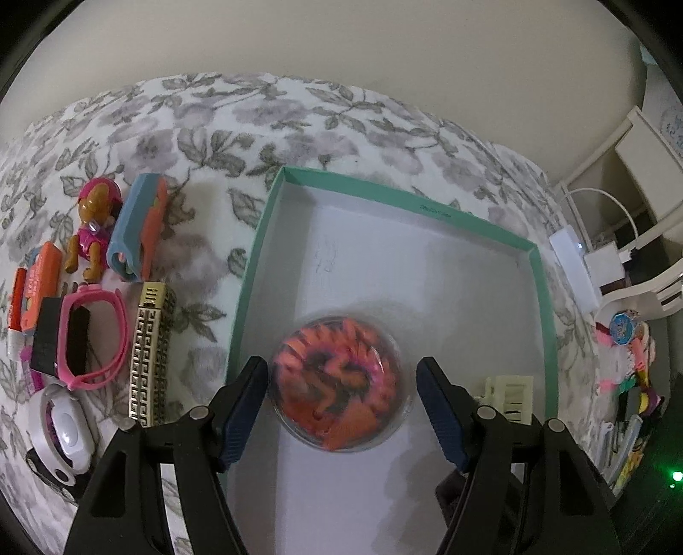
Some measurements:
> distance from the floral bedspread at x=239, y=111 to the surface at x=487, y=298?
around 28.7 cm
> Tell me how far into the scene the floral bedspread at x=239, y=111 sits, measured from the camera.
around 20.2 cm
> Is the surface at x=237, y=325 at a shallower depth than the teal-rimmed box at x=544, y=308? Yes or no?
yes
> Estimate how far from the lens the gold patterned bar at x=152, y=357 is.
around 10.6 cm
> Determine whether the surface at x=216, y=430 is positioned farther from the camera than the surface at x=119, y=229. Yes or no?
no
